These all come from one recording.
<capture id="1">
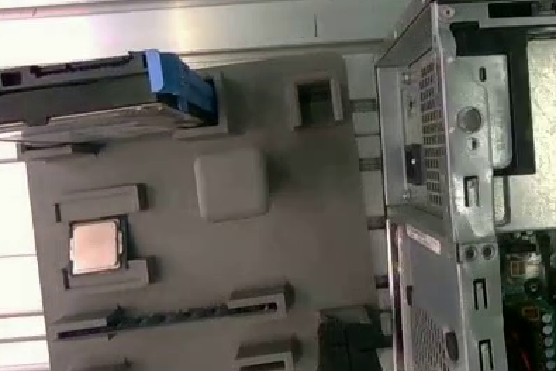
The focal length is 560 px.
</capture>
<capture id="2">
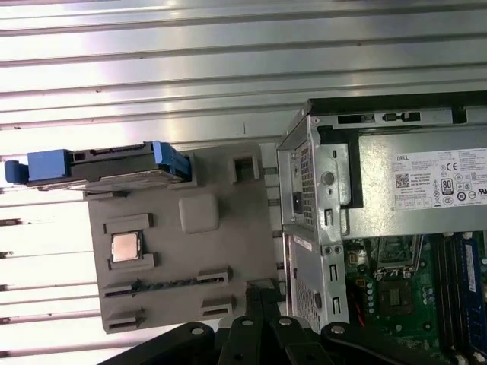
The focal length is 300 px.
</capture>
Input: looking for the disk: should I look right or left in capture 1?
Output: left
